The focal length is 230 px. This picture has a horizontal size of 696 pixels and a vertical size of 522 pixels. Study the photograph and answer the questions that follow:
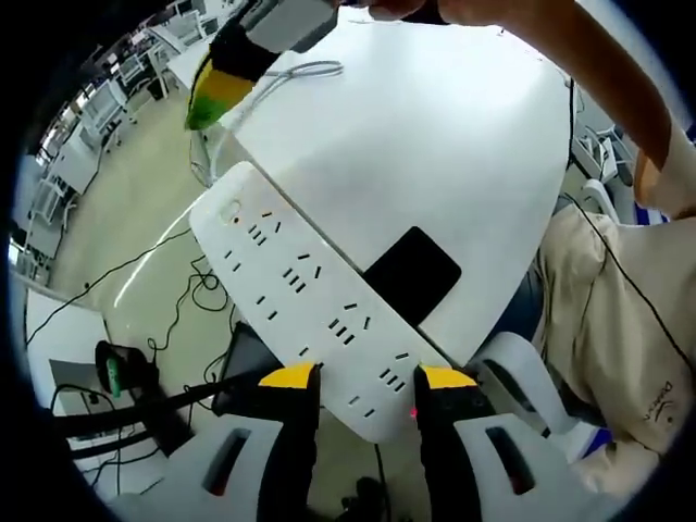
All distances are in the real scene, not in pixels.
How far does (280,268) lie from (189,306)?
1.039m

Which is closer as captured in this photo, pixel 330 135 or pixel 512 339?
pixel 330 135

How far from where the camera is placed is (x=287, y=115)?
0.194m

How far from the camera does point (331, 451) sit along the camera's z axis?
2.340 ft

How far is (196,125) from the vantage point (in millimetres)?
87

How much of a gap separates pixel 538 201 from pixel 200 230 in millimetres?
318

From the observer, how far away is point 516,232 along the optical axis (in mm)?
170

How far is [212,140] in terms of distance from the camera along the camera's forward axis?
104.4 centimetres

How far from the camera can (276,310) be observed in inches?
5.13

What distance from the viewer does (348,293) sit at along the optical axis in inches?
5.24

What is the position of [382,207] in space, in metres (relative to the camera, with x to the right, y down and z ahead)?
(0.014, -0.040, 0.166)

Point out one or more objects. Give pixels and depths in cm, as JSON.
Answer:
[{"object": "counter", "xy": [435, 141], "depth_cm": 19.3}, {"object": "shared power strip", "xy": [315, 310], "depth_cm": 13.0}]

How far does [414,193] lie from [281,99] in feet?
0.636

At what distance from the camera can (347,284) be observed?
0.441 ft

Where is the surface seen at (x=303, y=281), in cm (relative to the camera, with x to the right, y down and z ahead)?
(-3.6, 1.2, 13.4)

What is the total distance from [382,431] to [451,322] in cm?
8.6

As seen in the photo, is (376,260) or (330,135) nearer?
(376,260)

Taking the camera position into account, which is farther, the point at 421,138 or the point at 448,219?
the point at 421,138
